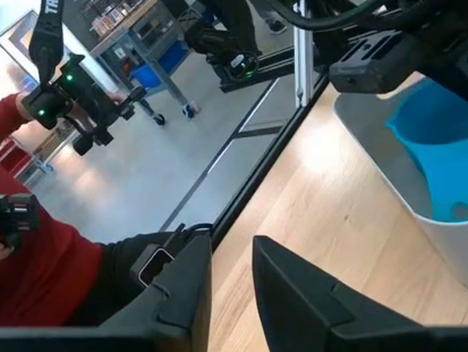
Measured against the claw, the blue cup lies right.
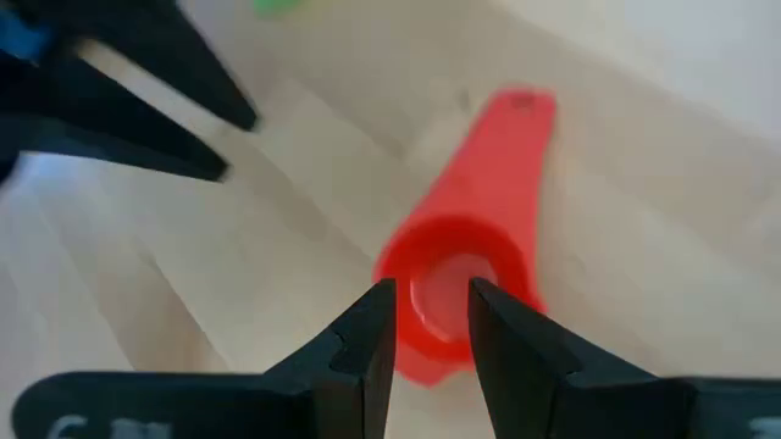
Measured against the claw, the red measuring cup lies right.
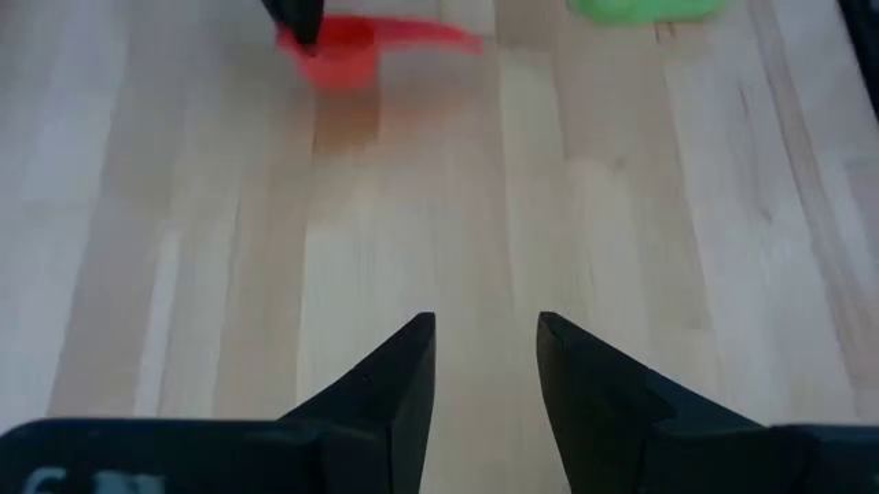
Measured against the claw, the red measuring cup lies left.
